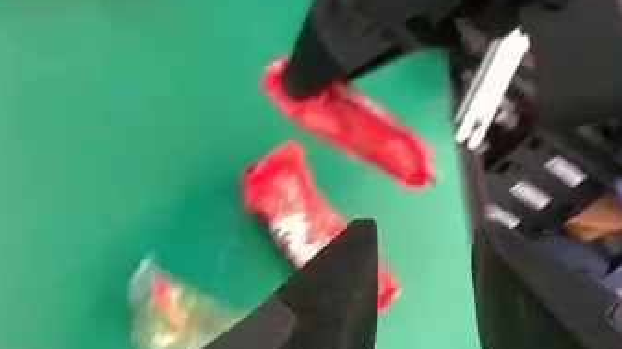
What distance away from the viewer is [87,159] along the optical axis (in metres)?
0.24

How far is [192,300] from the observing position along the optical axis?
0.717 ft

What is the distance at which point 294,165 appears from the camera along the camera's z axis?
0.27 metres

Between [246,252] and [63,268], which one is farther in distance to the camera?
[246,252]

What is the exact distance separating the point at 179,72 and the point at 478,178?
22.3cm

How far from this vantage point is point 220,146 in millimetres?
287

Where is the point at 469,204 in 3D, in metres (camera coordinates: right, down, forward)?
(0.105, 0.019, 0.388)

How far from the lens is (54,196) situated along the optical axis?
223 millimetres

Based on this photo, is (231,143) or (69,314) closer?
(69,314)

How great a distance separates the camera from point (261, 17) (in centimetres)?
37.8

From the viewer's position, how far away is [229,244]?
255 mm

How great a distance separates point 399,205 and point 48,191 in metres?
0.19

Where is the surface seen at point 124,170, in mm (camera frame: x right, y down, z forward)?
(-75, -2, 248)

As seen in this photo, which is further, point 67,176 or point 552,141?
point 552,141

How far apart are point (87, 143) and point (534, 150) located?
437mm

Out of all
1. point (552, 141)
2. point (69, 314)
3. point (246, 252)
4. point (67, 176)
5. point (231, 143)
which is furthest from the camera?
point (552, 141)

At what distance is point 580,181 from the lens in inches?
23.01

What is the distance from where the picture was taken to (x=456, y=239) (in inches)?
13.98

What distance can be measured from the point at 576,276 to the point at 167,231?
0.19 metres

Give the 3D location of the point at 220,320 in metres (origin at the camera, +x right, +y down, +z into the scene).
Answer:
(-0.032, 0.052, 0.222)

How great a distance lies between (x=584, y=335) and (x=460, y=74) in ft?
1.53

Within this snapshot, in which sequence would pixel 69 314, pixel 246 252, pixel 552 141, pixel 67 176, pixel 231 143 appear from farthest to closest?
1. pixel 552 141
2. pixel 231 143
3. pixel 246 252
4. pixel 67 176
5. pixel 69 314

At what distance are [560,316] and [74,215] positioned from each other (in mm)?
193
